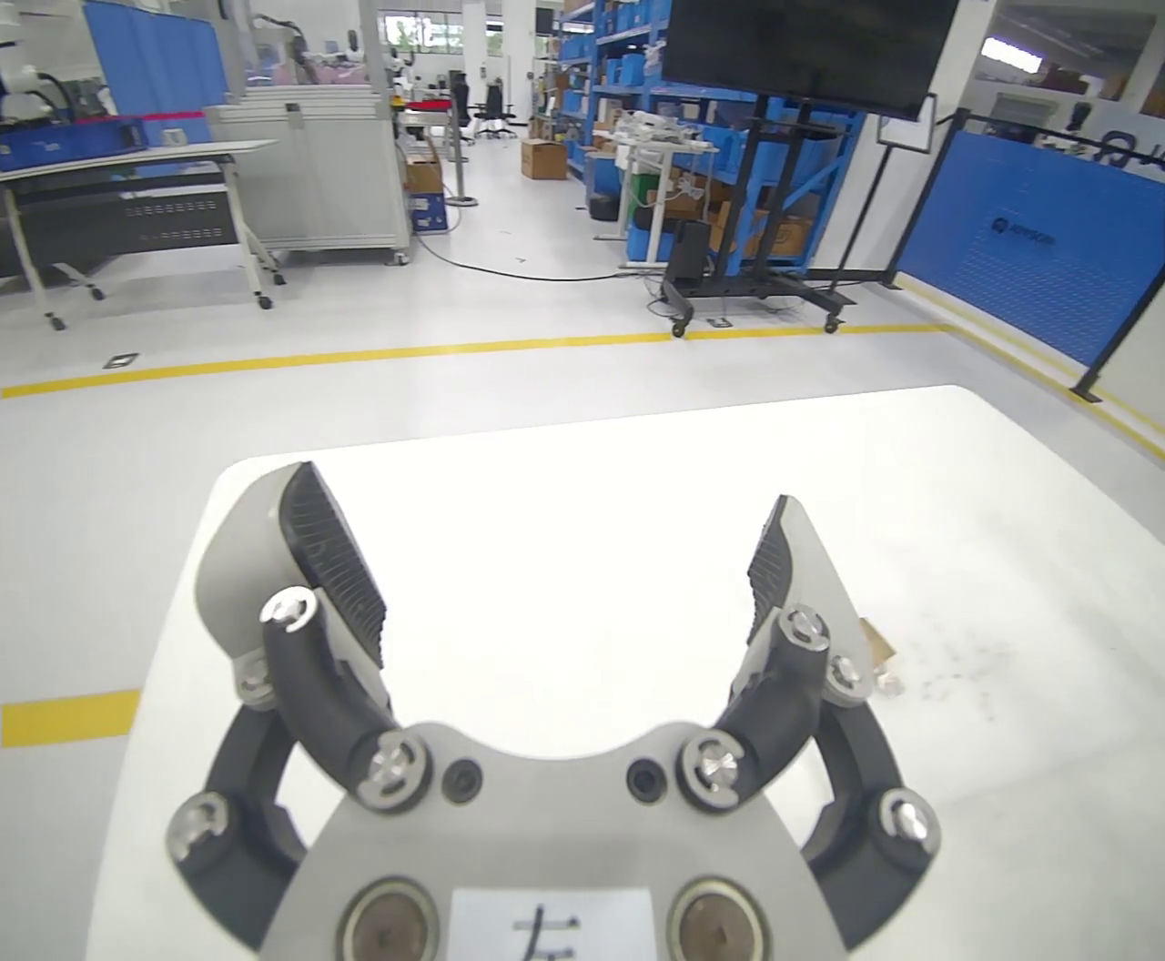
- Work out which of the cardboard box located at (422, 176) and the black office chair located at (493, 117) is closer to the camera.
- the cardboard box
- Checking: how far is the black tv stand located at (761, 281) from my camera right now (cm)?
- roughly 249.5 cm
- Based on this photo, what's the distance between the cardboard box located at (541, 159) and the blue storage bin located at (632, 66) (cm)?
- roughly 185.7 cm
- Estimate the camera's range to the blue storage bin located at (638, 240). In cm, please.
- roughly 302.9 cm
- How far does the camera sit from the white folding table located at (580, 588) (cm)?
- roughly 34.4 cm
